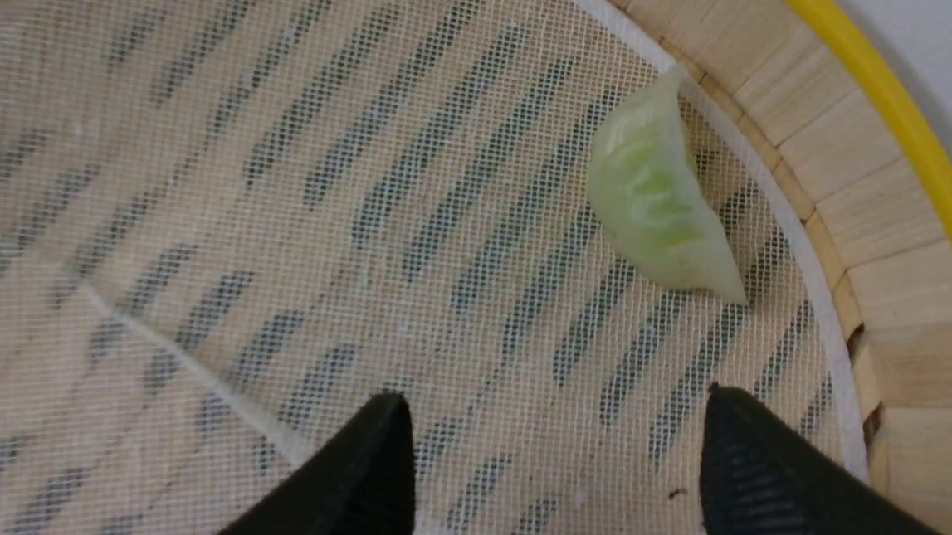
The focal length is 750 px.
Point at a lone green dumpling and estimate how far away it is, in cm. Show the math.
Location: (656, 205)
Edge pixels: (628, 98), (678, 290)
Span in pixels = sqrt((678 - 628)**2 + (290 - 98)**2) = 198 px
Actual span ~ 4.4 cm
Depth = focal length * actual span / span in pixels = 750 * 4.4 / 198 = 16.7 cm
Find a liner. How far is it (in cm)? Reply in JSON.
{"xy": [319, 189], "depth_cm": 16.0}
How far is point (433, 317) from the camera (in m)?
0.158
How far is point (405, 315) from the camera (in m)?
0.158
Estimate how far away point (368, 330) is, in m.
0.156
